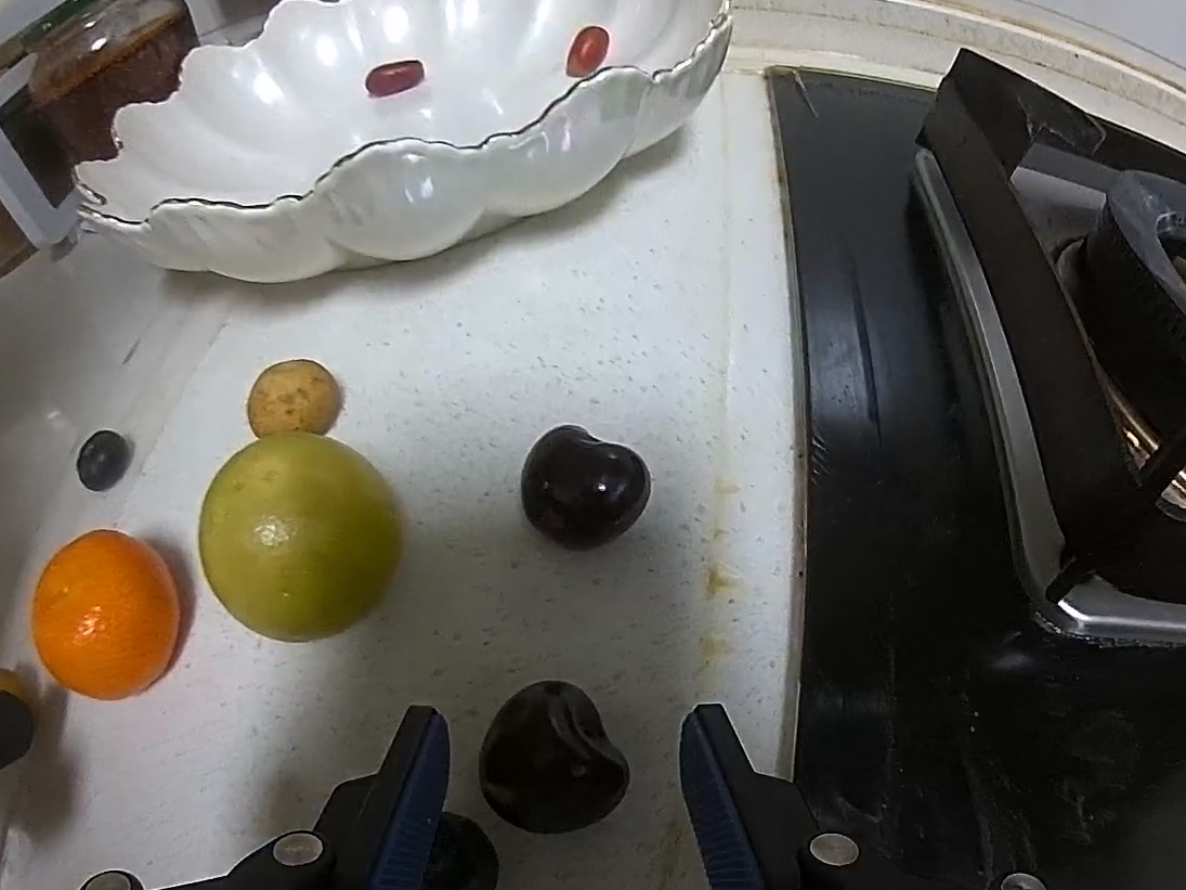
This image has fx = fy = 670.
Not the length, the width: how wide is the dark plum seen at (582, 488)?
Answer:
2.8 centimeters.
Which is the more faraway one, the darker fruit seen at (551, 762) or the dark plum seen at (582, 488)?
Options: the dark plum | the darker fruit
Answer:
the dark plum
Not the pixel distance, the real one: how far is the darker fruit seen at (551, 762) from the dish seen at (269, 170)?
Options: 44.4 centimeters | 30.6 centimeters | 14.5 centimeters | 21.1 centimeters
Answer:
30.6 centimeters
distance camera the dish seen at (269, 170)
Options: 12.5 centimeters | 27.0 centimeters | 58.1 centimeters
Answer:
27.0 centimeters
